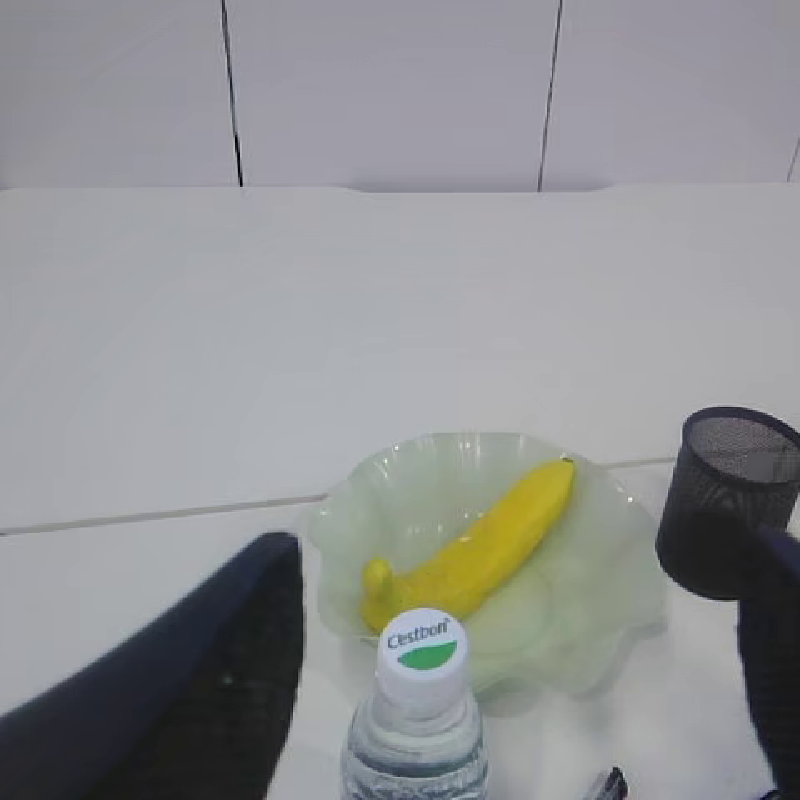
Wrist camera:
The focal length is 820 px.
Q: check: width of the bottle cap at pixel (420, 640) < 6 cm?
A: yes
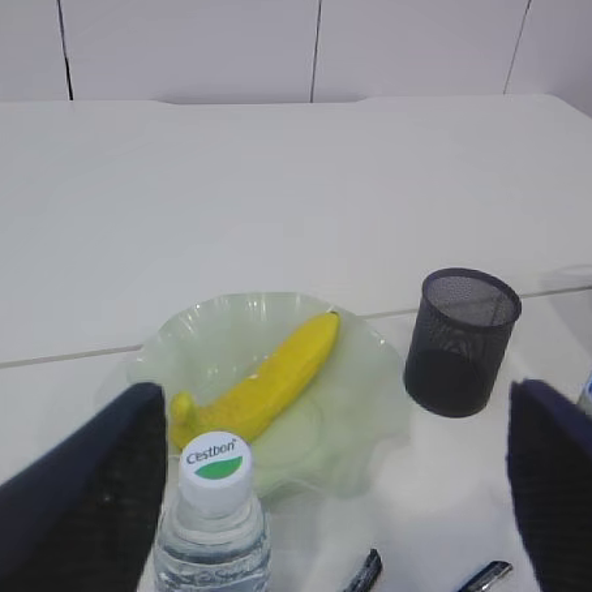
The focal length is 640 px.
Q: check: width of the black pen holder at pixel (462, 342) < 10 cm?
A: yes
